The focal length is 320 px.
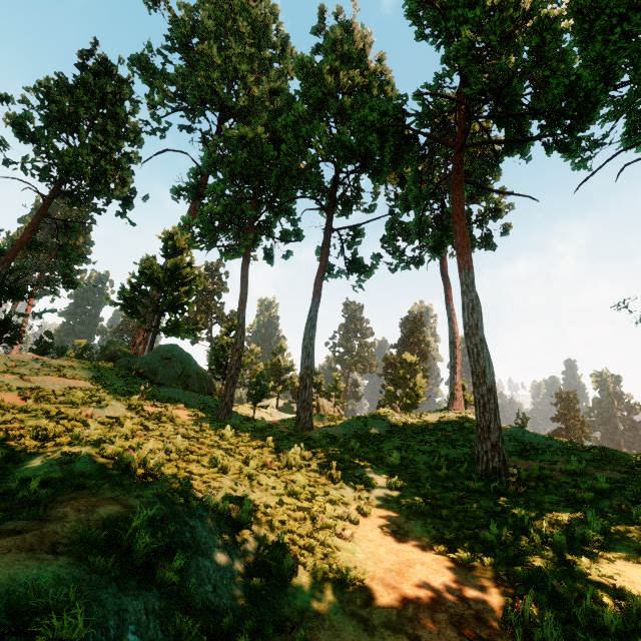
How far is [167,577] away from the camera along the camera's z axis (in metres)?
3.67

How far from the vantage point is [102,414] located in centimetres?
955

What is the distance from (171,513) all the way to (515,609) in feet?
17.1

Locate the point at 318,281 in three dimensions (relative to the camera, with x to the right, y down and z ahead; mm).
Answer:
(-93, -2393, 19891)

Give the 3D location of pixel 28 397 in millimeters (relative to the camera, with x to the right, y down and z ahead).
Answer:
(-8917, 2340, 9789)

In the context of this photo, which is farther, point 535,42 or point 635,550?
point 535,42

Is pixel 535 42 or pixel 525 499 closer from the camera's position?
pixel 525 499

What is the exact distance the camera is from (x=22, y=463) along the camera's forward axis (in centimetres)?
578

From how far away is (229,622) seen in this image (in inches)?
151

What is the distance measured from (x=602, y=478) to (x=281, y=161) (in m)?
23.9

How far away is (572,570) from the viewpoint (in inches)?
225

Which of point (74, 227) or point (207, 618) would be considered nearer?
point (207, 618)

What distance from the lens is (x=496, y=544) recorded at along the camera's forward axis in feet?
21.3

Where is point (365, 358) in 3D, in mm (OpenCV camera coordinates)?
(10021, 8445, 72062)

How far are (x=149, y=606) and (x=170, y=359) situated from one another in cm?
2179

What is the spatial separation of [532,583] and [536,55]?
16.4 meters

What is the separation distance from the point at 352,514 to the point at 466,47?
1672 centimetres

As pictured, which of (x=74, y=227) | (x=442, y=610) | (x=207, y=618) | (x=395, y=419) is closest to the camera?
(x=207, y=618)

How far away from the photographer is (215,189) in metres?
17.0

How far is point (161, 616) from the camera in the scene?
3352 mm

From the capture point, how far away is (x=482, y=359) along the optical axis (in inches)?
445

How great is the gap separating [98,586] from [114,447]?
360 centimetres

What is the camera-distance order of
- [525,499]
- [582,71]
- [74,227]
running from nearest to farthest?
1. [525,499]
2. [582,71]
3. [74,227]
